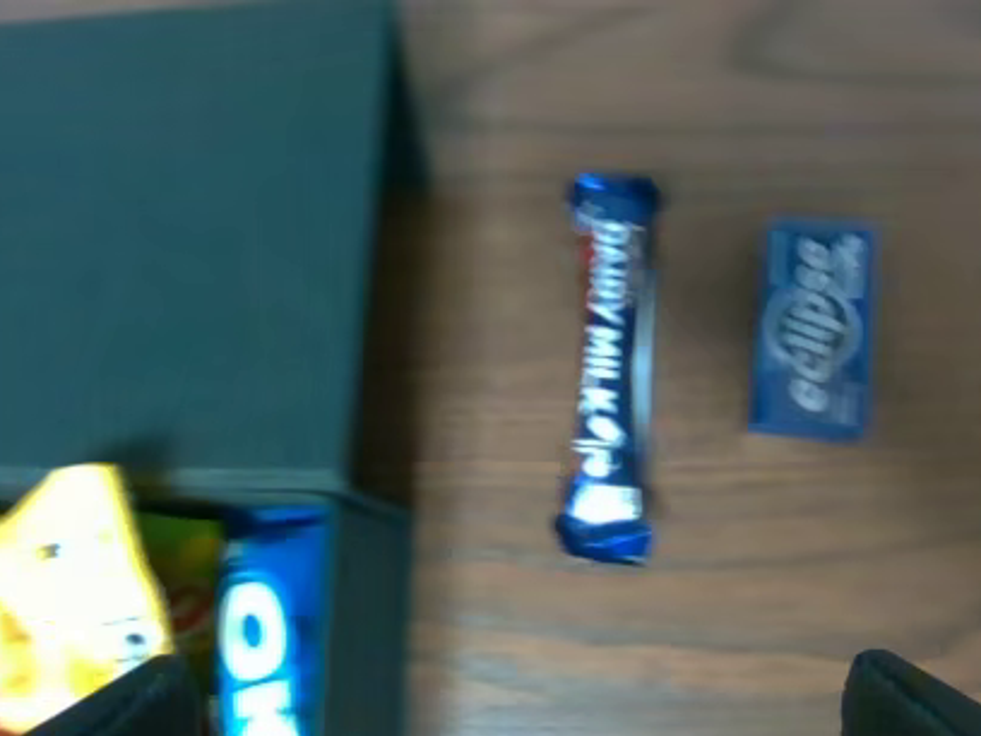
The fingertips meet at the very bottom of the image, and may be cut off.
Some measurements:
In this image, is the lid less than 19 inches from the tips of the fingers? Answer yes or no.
yes
